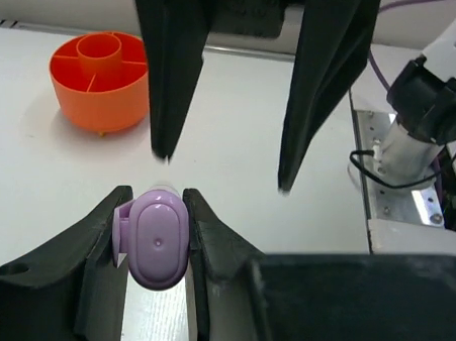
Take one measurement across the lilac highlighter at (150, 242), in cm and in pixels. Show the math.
Physical size ≈ 2.2 cm
Opposite edges: (150, 190), (150, 289)
Size in pixels = 289 - 190 = 99 px
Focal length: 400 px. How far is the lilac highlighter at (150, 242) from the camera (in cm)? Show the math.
Distance = focal length · physical size / size in pixels = 400 · 2.2 / 99 = 8.9 cm
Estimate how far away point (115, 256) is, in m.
0.110
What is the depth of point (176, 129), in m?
0.184
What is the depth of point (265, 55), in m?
0.752
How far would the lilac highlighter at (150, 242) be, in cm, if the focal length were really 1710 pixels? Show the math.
Distance = focal length · physical size / size in pixels = 1710 · 2.2 / 99 = 38.0 cm
